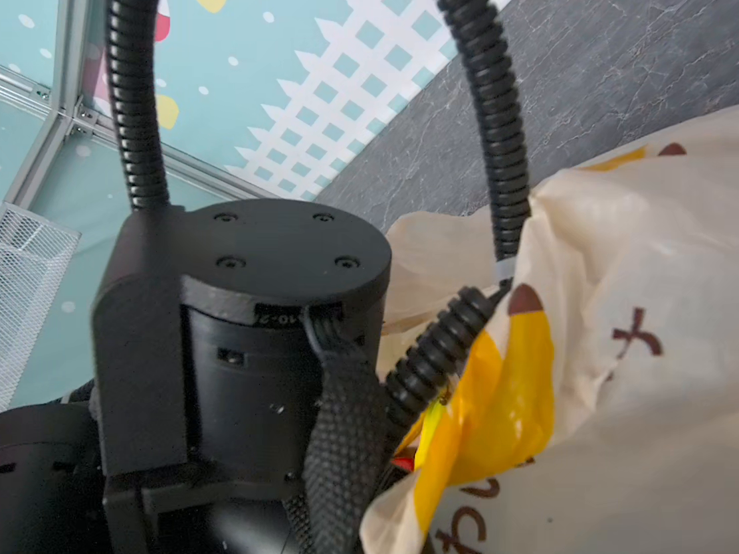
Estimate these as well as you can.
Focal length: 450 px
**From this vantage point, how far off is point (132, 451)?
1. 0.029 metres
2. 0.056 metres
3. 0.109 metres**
3. 0.109 metres

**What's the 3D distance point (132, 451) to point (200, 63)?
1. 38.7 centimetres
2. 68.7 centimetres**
2. 68.7 centimetres

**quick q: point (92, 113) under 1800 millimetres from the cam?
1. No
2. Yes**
2. Yes

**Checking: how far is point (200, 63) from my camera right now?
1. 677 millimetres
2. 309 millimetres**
1. 677 millimetres

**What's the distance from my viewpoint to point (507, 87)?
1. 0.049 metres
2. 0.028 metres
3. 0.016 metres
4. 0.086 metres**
4. 0.086 metres

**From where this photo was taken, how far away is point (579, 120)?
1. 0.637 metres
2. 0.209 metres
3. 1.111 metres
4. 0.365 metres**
4. 0.365 metres

